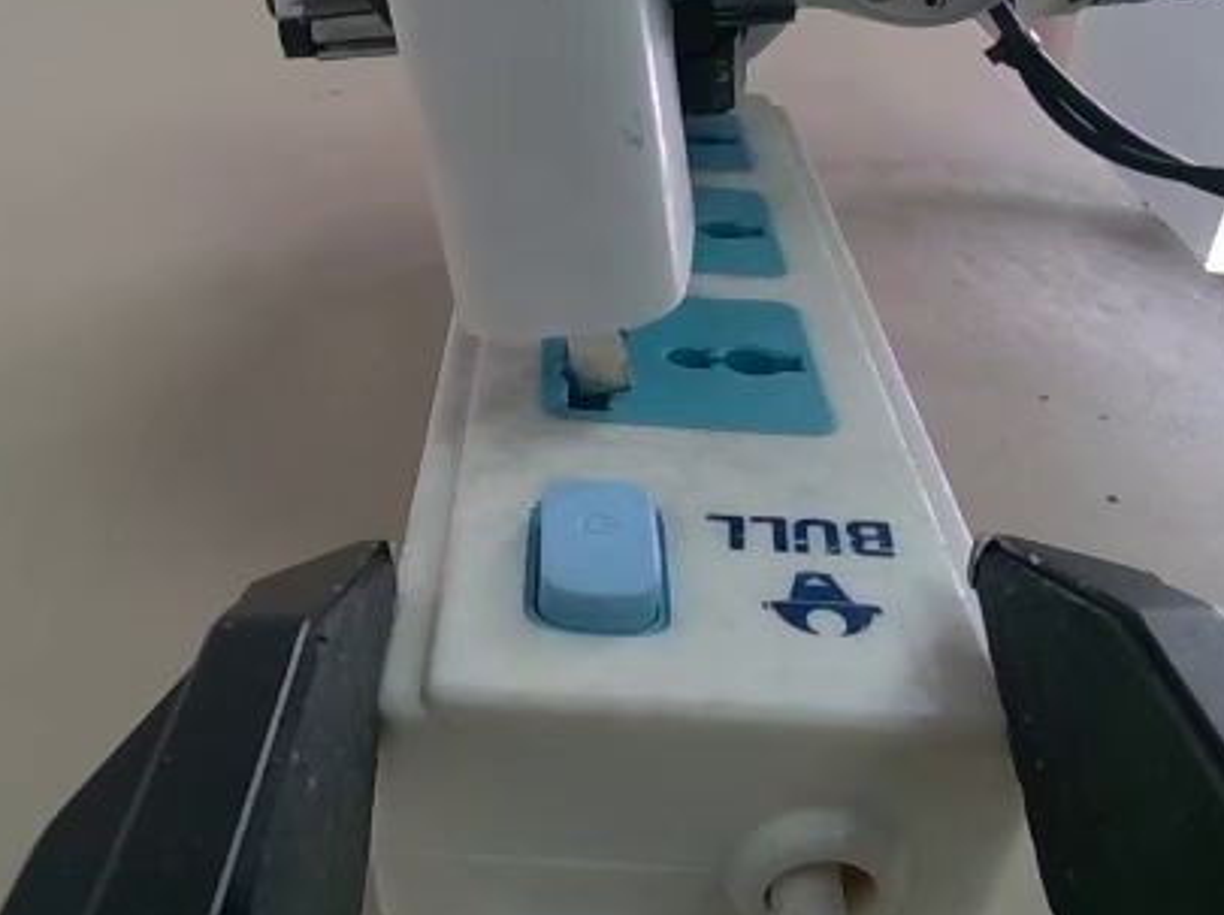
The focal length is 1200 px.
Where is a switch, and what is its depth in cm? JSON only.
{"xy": [596, 563], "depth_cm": 10.8}
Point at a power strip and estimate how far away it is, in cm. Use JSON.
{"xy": [663, 629], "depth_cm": 10.5}
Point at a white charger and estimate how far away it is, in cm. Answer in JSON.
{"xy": [521, 55], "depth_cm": 9.4}
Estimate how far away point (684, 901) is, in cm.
10.6
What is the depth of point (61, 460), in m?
0.168
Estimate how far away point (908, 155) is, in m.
0.295
